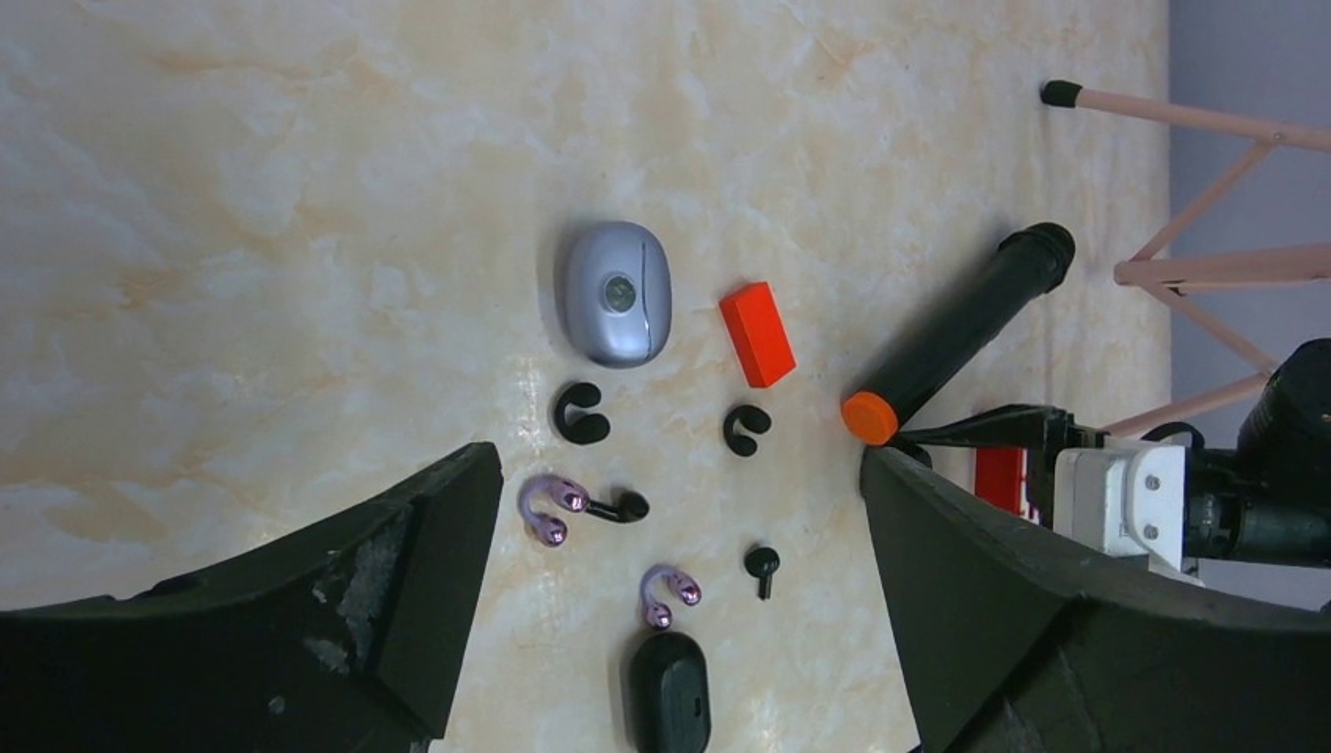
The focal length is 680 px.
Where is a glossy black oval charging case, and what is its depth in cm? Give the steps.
Location: (667, 667)
Edges: (631, 696), (706, 690)
Span in pixels = sqrt((706 - 631)^2 + (696 - 690)^2) = 75 px
Physical span ≈ 3.6 cm
Depth = focal length * physical span / span in pixels = 680 * 3.6 / 75 = 32.6 cm
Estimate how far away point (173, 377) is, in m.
0.216
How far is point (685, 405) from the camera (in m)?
0.339
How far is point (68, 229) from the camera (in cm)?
20.0
